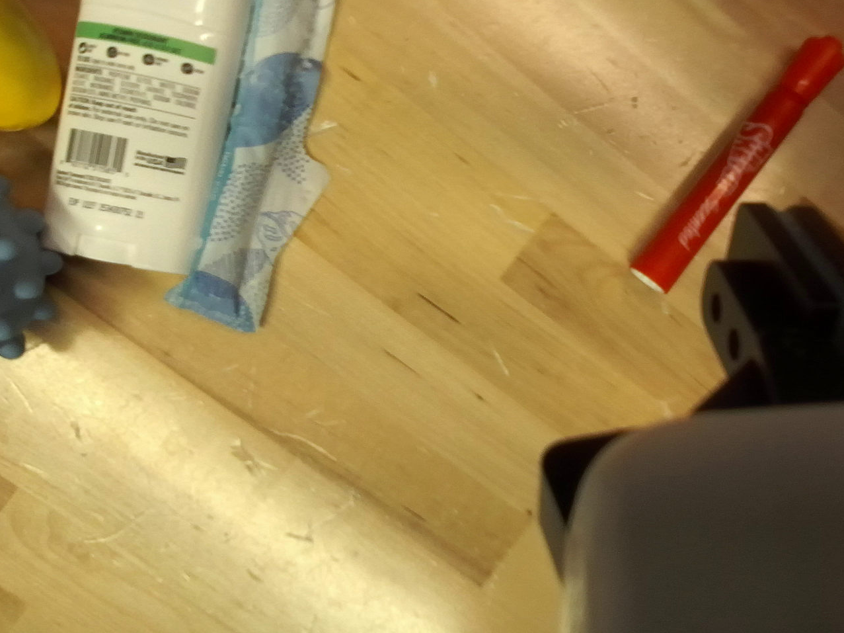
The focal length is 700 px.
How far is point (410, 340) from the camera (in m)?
0.28
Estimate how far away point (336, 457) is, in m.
0.28
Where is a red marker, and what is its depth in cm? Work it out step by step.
Position in the image: (738, 167)
Endpoints: (645, 282), (837, 39)
Span in the image = √((837 − 645)² + (282 − 39)²) = 310 px
Actual span ≈ 12.1 cm
Distance from the camera = focal length × actual span / span in the image = 700 × 12.1 / 310 = 27.3 cm
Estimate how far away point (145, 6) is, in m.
0.23
